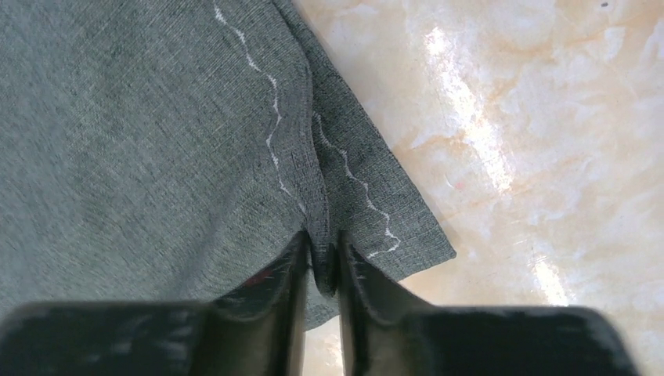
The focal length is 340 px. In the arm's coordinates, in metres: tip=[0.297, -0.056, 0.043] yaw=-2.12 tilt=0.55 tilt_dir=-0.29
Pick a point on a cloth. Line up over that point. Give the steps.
Cloth: pixel (192, 144)
Going straight down, the gripper lands at: (331, 215)
Error right in the image ≈ -0.071 m
Error up in the image ≈ 0.034 m
Image right, in the arm's axes = (cos(yaw), sin(yaw)) = (cos(-2.12), sin(-2.12)) = (-0.522, -0.853)
Image up, in the arm's axes = (-sin(yaw), cos(yaw)) = (0.853, -0.522)
Move = error right × image right + error up × image up = -0.071 × (-0.522, -0.853) + 0.034 × (0.853, -0.522) = (0.066, 0.043) m
New position = tip + move = (0.297, -0.056) + (0.066, 0.043) = (0.363, -0.013) m
Length of the move = √(0.066² + 0.043²) = 0.079 m
Lined up before moving (within 0.02 m)? 0.079 ≥ 0.02, so no
